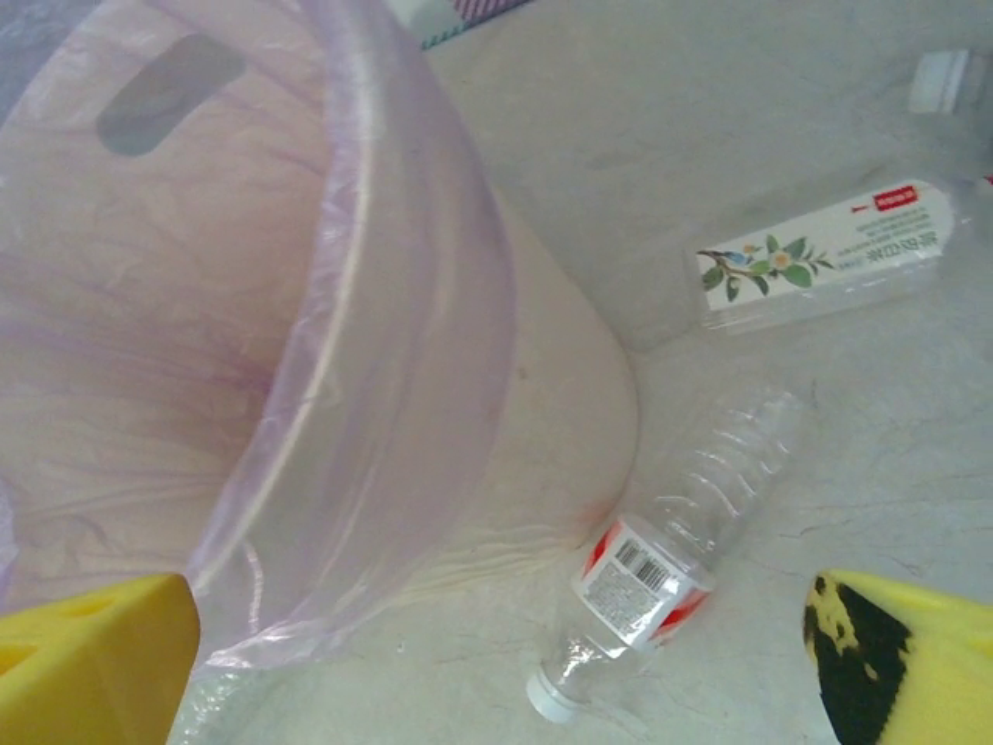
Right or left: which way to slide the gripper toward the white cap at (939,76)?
Right
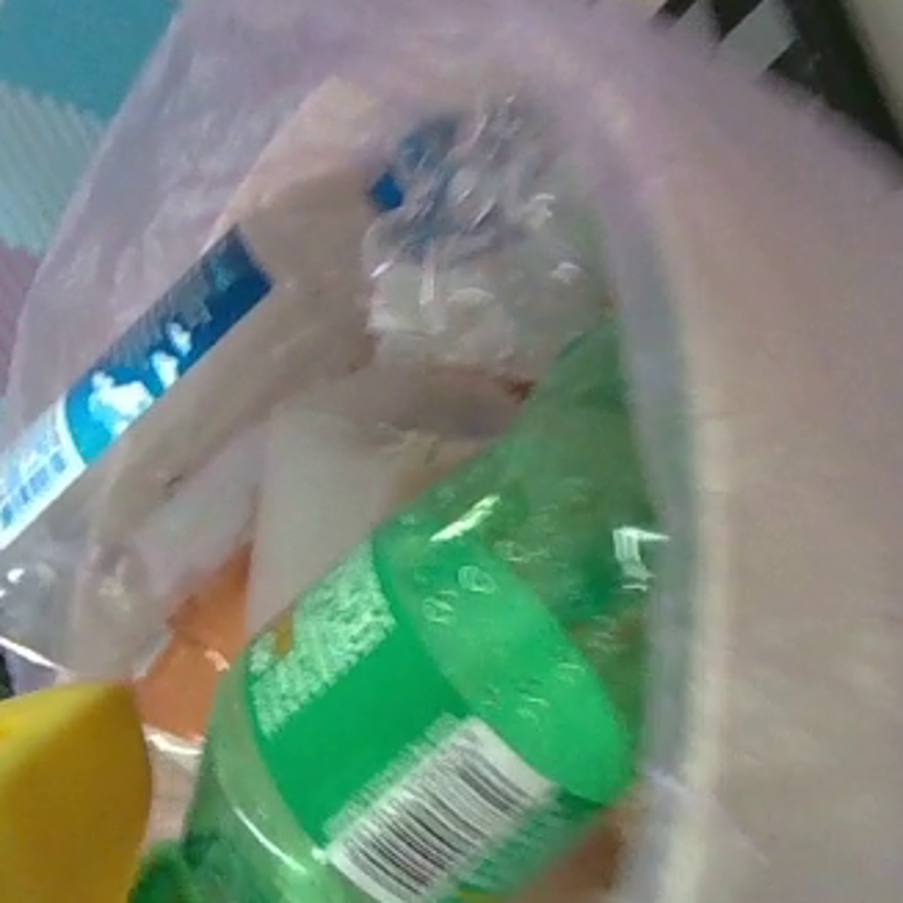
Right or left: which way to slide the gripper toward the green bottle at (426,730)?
Left
